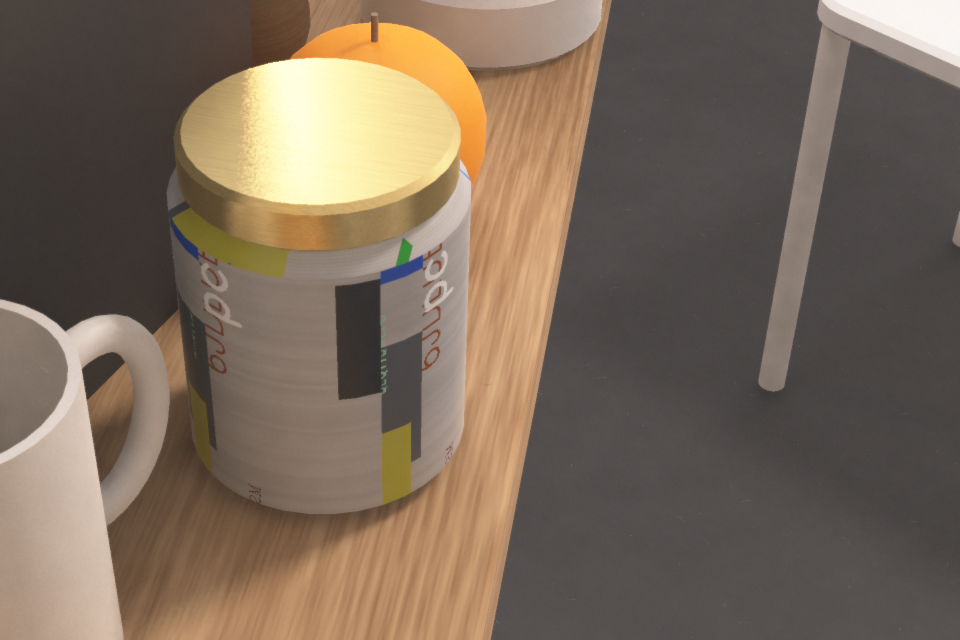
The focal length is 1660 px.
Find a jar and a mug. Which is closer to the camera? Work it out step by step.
Jar: at (322, 282), depth ≈ 43.3 cm
Mug: at (62, 471), depth ≈ 38.7 cm
Depths: 38.7 < 43.3
Answer: mug
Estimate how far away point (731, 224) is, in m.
2.011
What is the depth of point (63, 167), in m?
0.481
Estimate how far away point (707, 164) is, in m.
2.112
